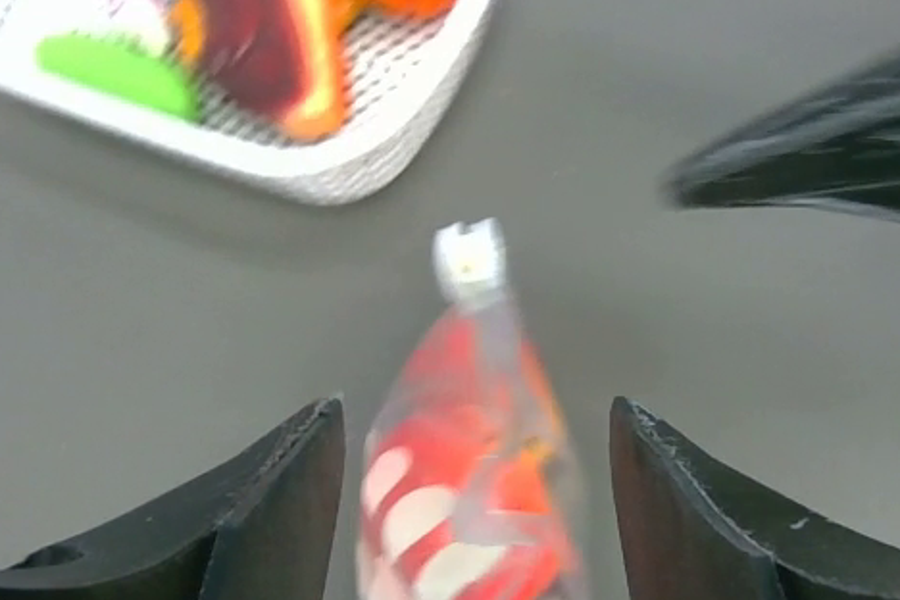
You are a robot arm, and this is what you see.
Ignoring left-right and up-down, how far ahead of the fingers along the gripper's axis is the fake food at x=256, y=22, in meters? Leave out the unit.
0.314
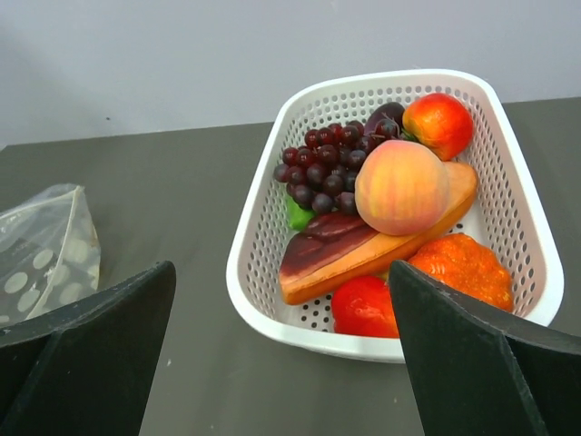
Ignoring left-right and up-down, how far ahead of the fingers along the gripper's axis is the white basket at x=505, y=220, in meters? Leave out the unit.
0.117
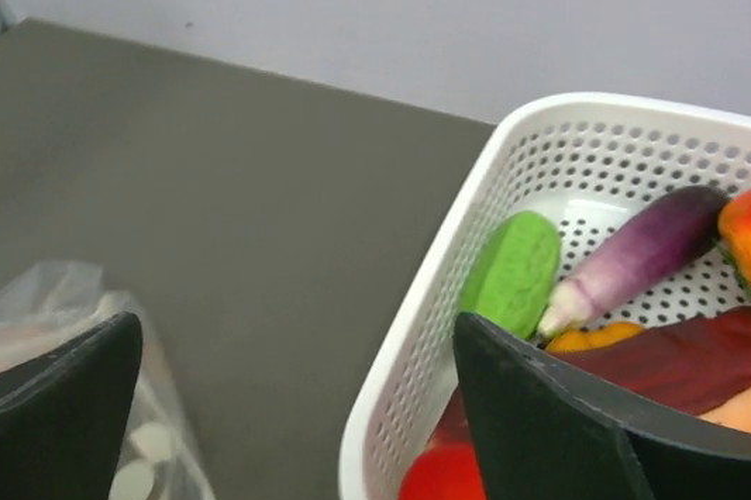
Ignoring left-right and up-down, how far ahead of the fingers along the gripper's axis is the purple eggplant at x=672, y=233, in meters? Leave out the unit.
0.151
